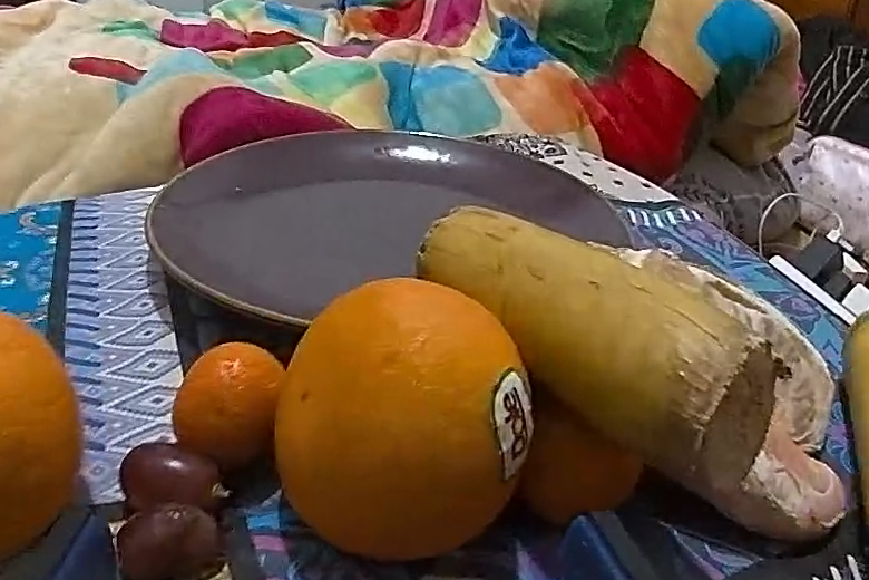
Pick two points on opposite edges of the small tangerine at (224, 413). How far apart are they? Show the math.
True size ≈ 3.1 cm
Endpoints: (216, 464), (237, 342)
Apparent size = √((237 - 216)² + (464 - 342)²) = 124 px
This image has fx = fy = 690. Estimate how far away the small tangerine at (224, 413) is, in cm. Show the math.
Depth = focal length · true size / apparent size = 690 · 3.1 / 124 = 17.2 cm
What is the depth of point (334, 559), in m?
0.154
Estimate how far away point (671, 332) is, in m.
0.117
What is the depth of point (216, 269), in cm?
24.4
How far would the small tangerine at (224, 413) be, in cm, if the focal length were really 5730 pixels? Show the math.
Depth = focal length · true size / apparent size = 5730 · 3.1 / 124 = 143.2 cm
